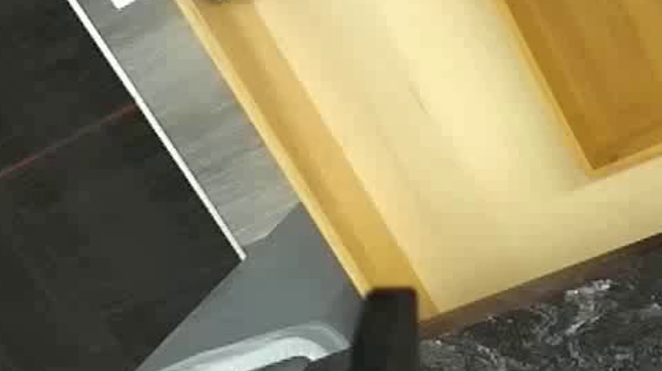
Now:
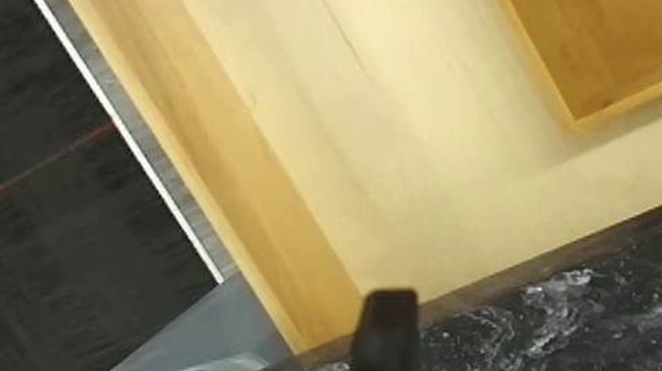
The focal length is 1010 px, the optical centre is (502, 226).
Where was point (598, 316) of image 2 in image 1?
[614, 309]
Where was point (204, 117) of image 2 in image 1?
[315, 157]
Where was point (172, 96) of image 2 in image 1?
[295, 145]
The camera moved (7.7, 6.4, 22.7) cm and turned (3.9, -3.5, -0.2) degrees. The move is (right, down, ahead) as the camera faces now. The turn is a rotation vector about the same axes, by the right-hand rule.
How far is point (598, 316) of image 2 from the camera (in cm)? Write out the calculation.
Same point in image 1: (614, 309)
Lens distortion: small
With the camera's turn undone = (614, 309) rotated by (-3.9, 3.5, 0.2) degrees = (678, 380)
Shift in x = 678 - 598 = 80 px
Pixels from centre = 678 - 502 = 176 px
Depth = (focal length * move right - pixels from centre * move ahead) / shift = (1010 * 7.7 - 176 * 22.7) / 80 = (7777 - 3995.2) / 80 = 3781.8 / 80 = 47.3 cm
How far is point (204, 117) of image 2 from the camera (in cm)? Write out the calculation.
Same point in image 1: (315, 157)
Lens distortion: small
With the camera's turn undone = (315, 157) rotated by (-3.9, 3.5, 0.2) degrees = (379, 226)
Shift in x = 379 - 204 = 175 px
Pixels from centre = 379 - 502 = -123 px
Depth = (focal length * move right - pixels from centre * move ahead) / shift = (1010 * 7.7 - (-123) * 22.7) / 175 = (7777 - (-2792.1)) / 175 = 10569.1 / 175 = 60.4 cm
